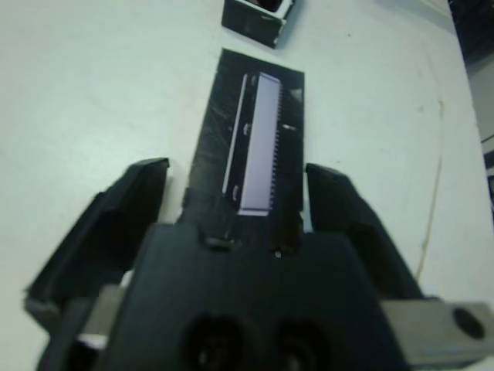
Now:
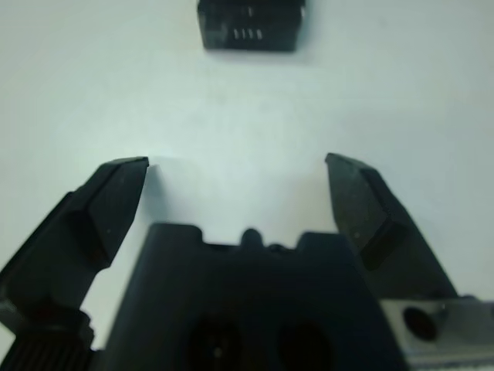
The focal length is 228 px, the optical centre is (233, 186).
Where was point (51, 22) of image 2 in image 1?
out of view
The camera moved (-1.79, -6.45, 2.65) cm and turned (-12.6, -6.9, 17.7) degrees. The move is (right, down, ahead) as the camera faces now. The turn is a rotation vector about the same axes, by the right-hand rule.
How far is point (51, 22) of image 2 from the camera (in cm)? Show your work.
In image 1: out of view, so can't triangulate
Estimated depth: about 14.9 cm
